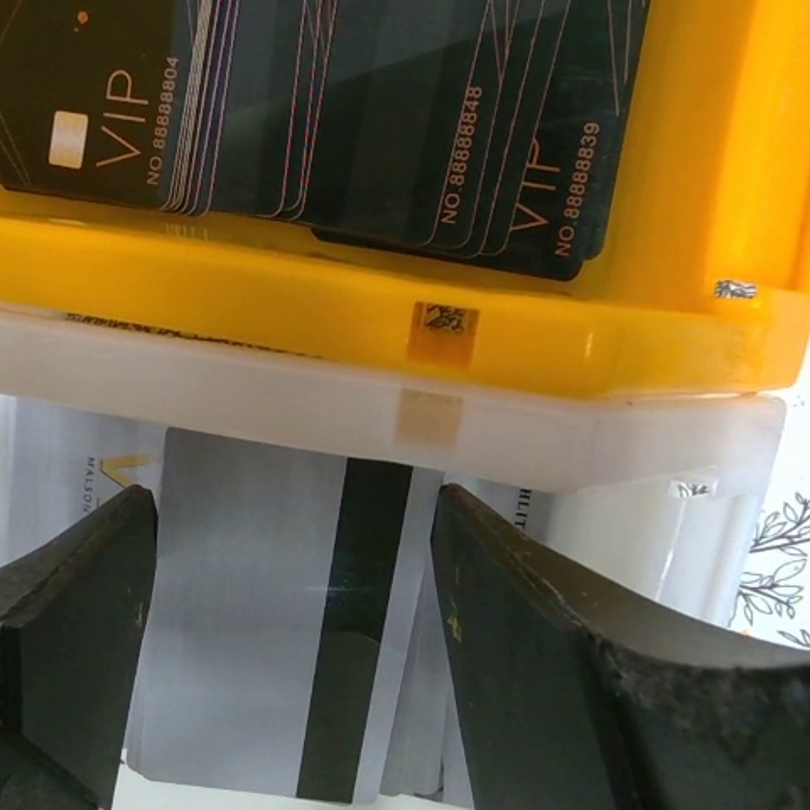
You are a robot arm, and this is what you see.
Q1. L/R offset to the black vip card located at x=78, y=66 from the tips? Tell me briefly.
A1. Approximately 4.5 centimetres to the left.

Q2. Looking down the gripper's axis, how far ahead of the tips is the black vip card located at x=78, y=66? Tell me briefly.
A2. Still 6.9 centimetres.

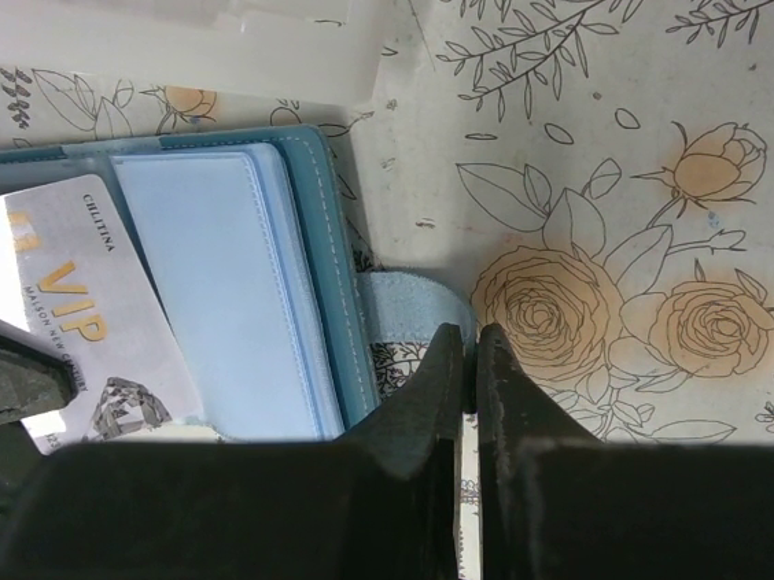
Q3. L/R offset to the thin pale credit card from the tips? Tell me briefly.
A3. Approximately 13.1 centimetres to the left.

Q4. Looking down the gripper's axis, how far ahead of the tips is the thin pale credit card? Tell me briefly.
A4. Still 3.0 centimetres.

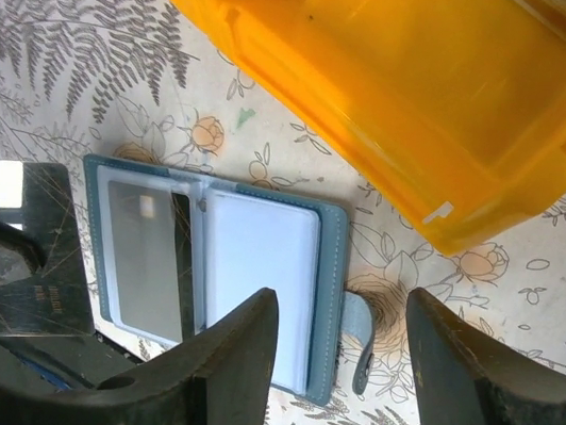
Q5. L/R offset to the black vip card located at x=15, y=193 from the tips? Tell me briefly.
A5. Approximately 13.2 centimetres to the left.

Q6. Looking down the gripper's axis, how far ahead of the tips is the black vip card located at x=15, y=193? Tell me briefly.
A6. Still 5.1 centimetres.

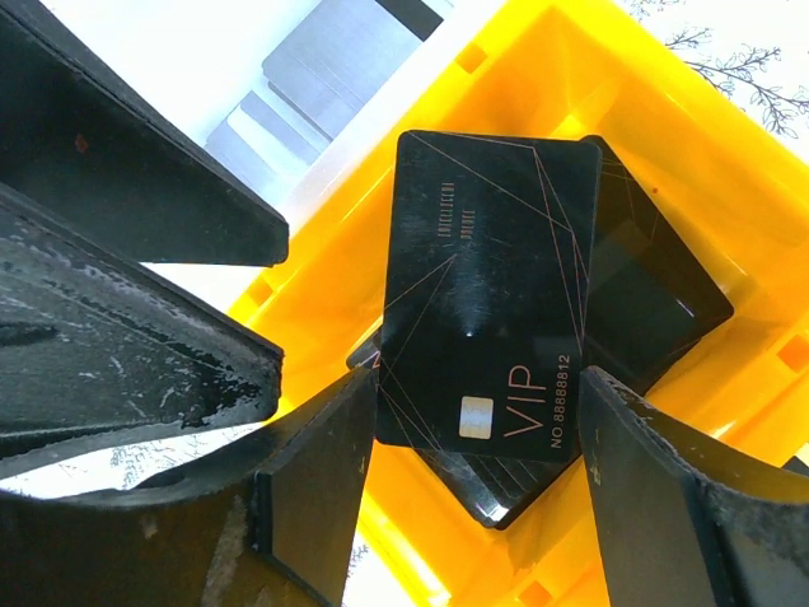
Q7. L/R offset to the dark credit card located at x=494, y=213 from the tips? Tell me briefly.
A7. Approximately 0.5 centimetres to the right.

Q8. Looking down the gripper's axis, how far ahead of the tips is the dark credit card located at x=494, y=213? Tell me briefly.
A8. Still 3.2 centimetres.

